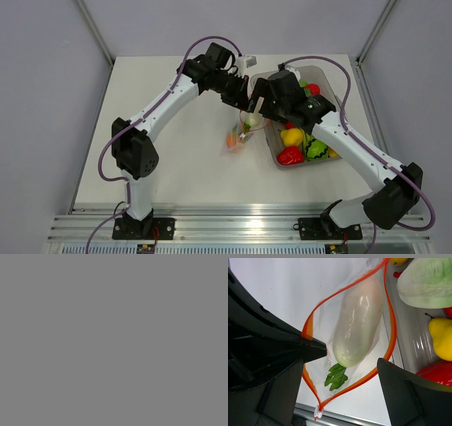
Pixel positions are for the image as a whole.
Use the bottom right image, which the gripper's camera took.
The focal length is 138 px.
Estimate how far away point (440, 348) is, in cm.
24.1
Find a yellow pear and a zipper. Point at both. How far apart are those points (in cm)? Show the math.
Yellow pear: at (441, 342), depth ≈ 24.0 cm
Zipper: at (392, 328), depth ≈ 32.7 cm
Gap across the image ≈ 6.5 cm
Depth gap = 32.7 − 24.0 = 8.7 cm
Total distance = √(gap across the image² + depth gap²) = √(6.5² + 8.7²) = 10.9 cm
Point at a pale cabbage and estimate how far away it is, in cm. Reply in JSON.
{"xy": [427, 282], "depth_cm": 19.8}
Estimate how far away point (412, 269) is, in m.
0.212
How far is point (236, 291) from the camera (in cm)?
9.8
